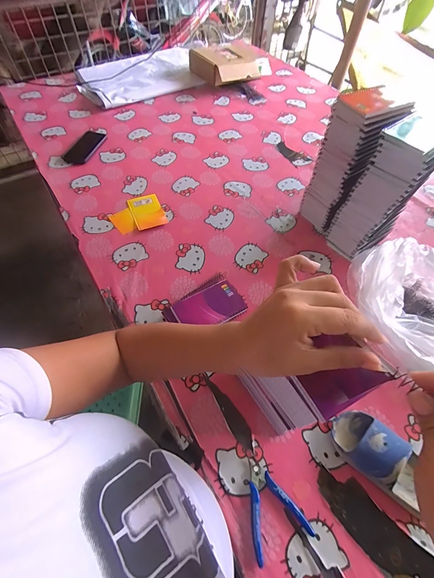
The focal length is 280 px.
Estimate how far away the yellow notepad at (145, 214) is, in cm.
74.3
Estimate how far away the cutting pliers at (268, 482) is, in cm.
41.2
